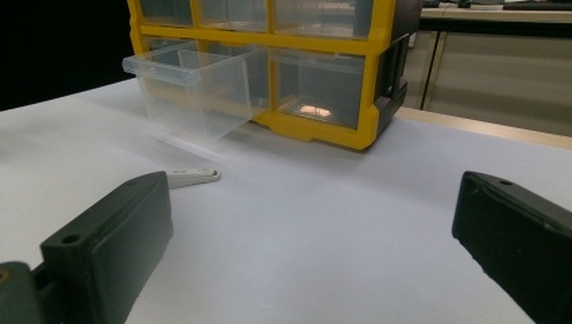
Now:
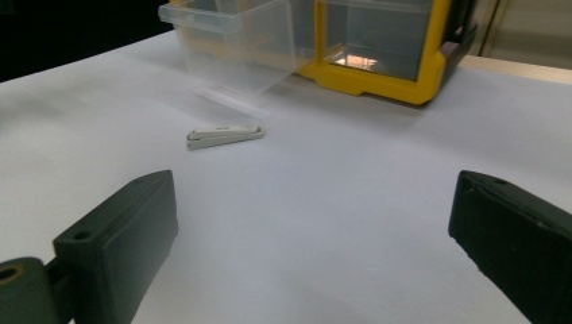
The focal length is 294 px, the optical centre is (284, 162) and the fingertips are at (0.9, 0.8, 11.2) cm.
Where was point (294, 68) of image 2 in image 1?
[250, 116]
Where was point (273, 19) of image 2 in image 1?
[229, 73]
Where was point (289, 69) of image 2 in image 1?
[245, 117]
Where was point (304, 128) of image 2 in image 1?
[258, 171]
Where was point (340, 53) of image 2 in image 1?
[293, 104]
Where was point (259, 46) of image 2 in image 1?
[217, 96]
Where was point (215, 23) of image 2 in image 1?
[176, 76]
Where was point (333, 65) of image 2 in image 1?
[285, 114]
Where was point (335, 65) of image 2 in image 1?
[286, 114]
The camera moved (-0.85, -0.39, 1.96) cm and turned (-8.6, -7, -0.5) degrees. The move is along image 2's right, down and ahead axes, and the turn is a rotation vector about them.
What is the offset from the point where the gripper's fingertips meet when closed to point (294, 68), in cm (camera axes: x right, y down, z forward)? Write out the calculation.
Match in image 1: (250, 116)
Lens distortion: small
With the camera's turn undone = (250, 116) rotated by (8.6, 7, 0.5) degrees = (286, 70)
Parallax in x = 286 - 294 = -8 px, too small to triangulate
Depth: about 32.8 cm
Right of the camera = (x - centre x) * depth / focal length = (294 - 284) * 32.8 / 294 = 1.1 cm
Down from the camera = (y - centre y) * depth / focal length = (68 - 162) * 32.8 / 294 = -10.5 cm
Offset = (right, down, depth) - fingertips = (1.1, -10.5, 32.8) - (0.9, 0.8, 11.2) = (0.2, -11.3, 21.6) cm
Between the fingers? no
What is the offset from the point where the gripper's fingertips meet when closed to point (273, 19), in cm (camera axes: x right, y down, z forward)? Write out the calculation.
Match in image 1: (229, 73)
Lens distortion: small
With the camera's turn undone = (229, 73) rotated by (8.6, 7, 0.5) degrees = (264, 24)
Parallax in x = 264 - 273 = -9 px, too small to triangulate
Depth: about 27.4 cm
Right of the camera = (x - centre x) * depth / focal length = (273 - 284) * 27.4 / 294 = -1.0 cm
Down from the camera = (y - centre y) * depth / focal length = (19 - 162) * 27.4 / 294 = -13.3 cm
Offset = (right, down, depth) - fingertips = (-1.0, -13.3, 27.4) - (0.9, 0.8, 11.2) = (-1.9, -14.1, 16.2) cm
Between the fingers? no
